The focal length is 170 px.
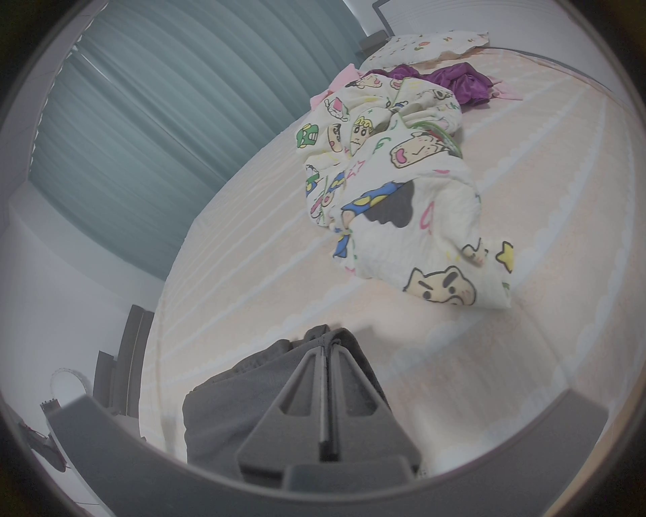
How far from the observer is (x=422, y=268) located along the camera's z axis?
10.6 cm

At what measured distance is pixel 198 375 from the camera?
0.22 meters

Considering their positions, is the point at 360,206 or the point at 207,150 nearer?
the point at 360,206

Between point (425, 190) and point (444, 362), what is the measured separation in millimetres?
113

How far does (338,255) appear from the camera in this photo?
162mm

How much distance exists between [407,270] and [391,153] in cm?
9.9

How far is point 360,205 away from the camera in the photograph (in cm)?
11.8

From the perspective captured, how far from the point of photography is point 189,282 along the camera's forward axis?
0.45 metres

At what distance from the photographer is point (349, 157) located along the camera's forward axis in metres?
0.22

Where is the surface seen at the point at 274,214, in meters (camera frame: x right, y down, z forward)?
(-0.092, -0.085, 0.320)

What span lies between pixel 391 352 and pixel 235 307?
0.23 metres

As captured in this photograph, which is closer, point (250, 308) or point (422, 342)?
point (422, 342)

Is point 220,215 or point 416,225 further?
point 220,215

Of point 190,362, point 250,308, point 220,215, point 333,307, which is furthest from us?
point 220,215

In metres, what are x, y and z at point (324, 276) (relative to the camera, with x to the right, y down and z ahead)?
(0.002, 0.018, 0.179)

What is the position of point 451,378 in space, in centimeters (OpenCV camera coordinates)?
(8.1, 7.5, 8.1)

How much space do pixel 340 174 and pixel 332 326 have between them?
0.17 metres

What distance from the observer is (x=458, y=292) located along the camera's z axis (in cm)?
9.6

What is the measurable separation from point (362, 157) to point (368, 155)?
0.01 m

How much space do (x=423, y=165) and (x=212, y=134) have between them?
1.60 m

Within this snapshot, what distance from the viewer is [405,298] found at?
0.409ft

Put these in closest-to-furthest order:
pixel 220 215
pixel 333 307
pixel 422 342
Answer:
pixel 422 342
pixel 333 307
pixel 220 215

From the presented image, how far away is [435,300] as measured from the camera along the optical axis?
103mm
